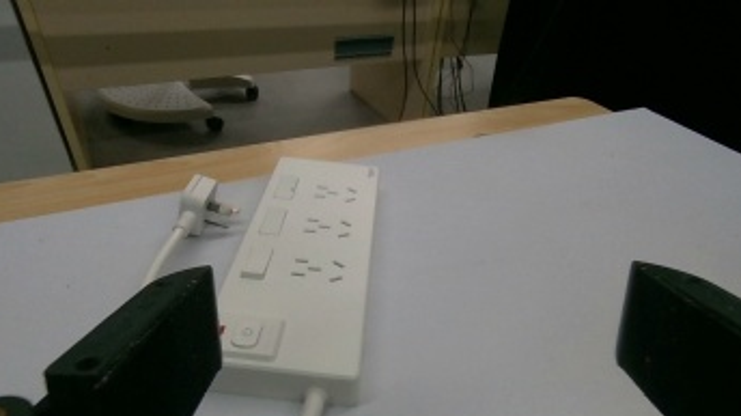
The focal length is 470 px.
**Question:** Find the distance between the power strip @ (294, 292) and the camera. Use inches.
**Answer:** 10.9 in

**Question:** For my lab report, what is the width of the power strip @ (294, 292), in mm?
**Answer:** 84 mm

